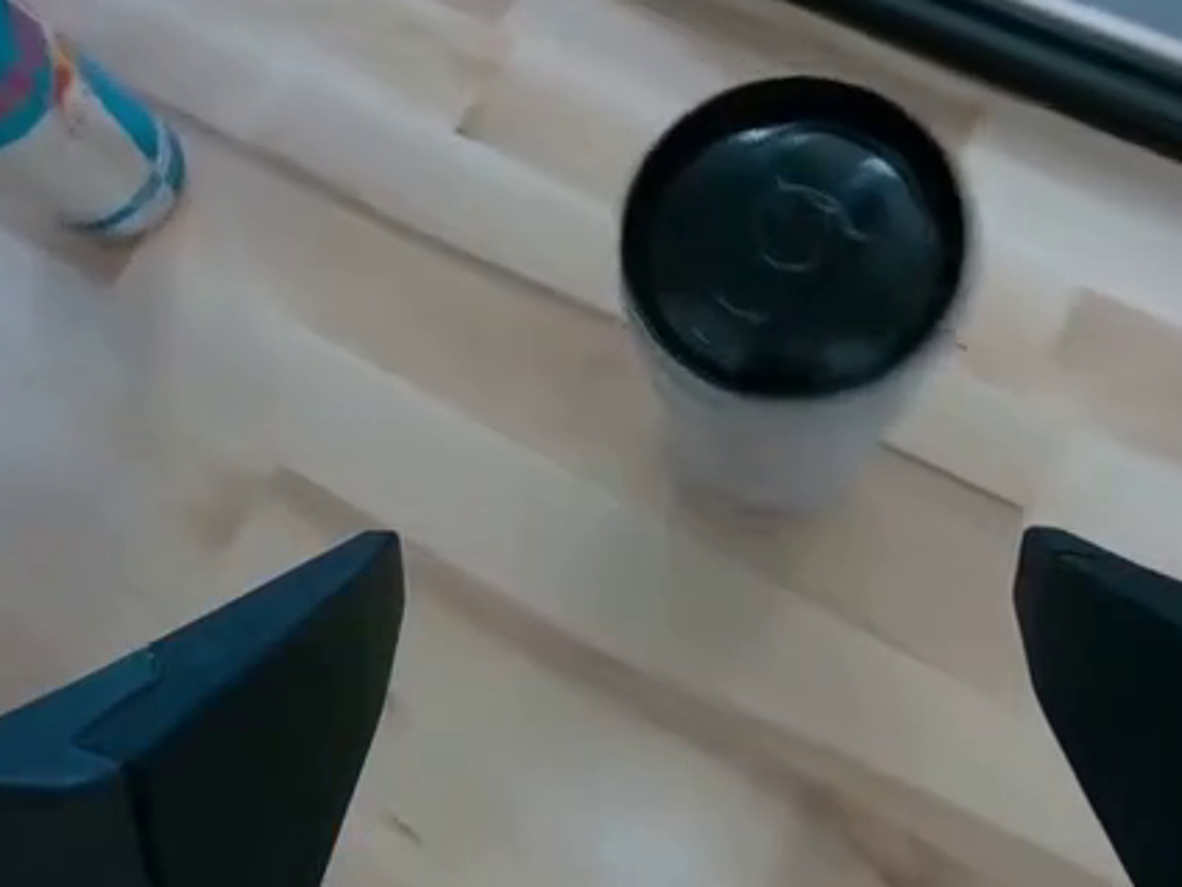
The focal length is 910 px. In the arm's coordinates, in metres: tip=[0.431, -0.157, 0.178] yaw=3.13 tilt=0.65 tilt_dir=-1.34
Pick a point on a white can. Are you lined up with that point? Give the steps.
White can: at (795, 238)
Where the gripper would land, going straight down: (775, 639)
Offset right in the image: about 0.010 m
Offset up in the image: about 0.055 m
Image right, in the arm's axes = (cos(yaw), sin(yaw)) = (cos(3.13), sin(3.13)) = (-1.000, 0.012)
Image up, in the arm's axes = (-sin(yaw), cos(yaw)) = (-0.012, -1.000)
Move = offset right * image right + offset up * image up = 0.010 * (-1.000, 0.012) + 0.055 * (-0.012, -1.000) = (-0.011, -0.055) m
Target = tip + move = (0.431, -0.157) + (-0.011, -0.055) = (0.420, -0.212) m
Length of the move = sqrt((-0.011)^2 + (-0.055)^2) = 0.056 m
Lined up (within 0.02 m)? 0.056 >= 0.02, so no
